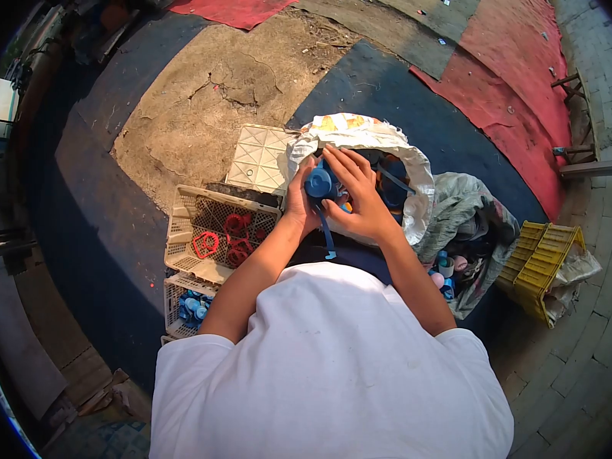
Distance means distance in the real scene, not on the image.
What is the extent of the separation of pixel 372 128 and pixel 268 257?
0.390 m

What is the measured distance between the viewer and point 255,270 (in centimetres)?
41.1

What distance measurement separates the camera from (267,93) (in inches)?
54.13

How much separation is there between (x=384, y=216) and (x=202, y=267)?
0.827m

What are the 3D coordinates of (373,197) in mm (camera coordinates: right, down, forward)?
(107, -51, 363)

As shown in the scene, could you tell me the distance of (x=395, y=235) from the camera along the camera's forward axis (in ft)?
1.229

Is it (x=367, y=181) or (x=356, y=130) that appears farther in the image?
(x=356, y=130)

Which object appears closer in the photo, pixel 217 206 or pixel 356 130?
pixel 356 130

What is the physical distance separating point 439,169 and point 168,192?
75.12 inches

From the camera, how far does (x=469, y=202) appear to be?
0.602 metres

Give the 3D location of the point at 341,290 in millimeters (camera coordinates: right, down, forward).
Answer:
(49, 85, 318)

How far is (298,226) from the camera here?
43.6cm

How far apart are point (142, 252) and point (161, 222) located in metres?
0.324

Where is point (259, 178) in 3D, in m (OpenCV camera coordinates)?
(-0.229, -0.247, 1.115)

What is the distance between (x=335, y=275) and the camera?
35.8 cm

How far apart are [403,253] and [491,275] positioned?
0.638m

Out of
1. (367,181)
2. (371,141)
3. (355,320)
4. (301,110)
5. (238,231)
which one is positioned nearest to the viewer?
(355,320)

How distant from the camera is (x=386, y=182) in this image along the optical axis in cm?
61.9

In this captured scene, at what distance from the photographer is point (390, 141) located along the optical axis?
0.507m

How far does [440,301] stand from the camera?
0.357 metres

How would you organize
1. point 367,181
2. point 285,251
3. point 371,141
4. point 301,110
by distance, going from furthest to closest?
point 301,110 > point 371,141 > point 285,251 > point 367,181

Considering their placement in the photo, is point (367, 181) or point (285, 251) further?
point (285, 251)

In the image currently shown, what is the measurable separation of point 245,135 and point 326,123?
67.3cm
